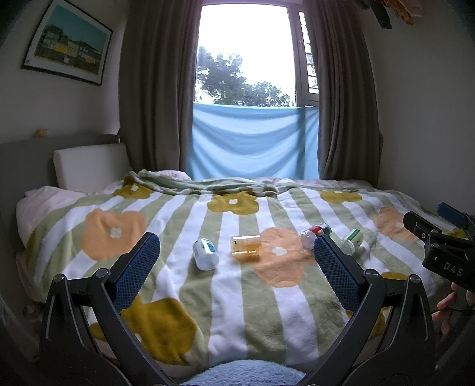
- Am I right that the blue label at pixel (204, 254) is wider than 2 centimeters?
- Yes
